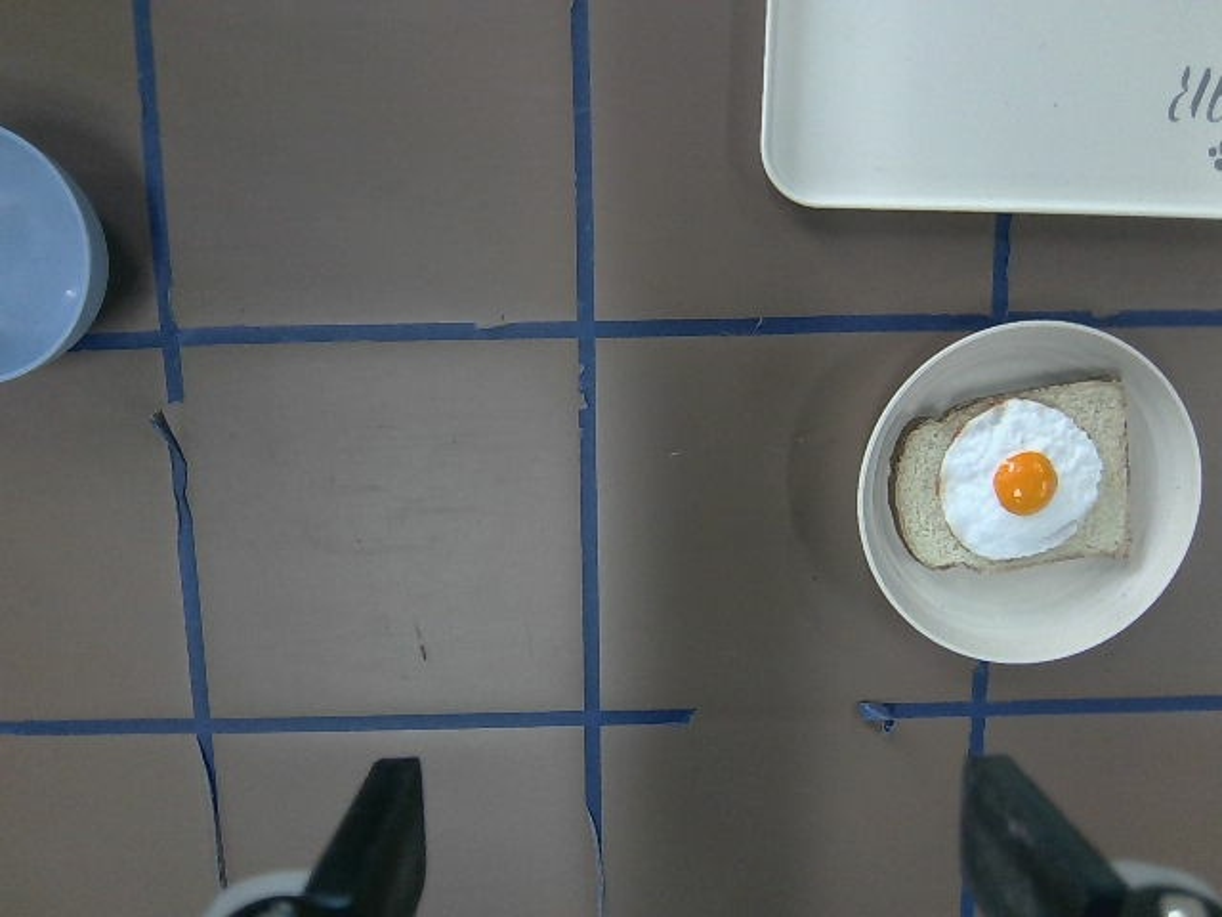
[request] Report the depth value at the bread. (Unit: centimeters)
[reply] 50.4 cm
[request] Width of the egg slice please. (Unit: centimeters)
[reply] 9.0 cm
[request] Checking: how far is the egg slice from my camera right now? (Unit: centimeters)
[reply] 49.7 cm
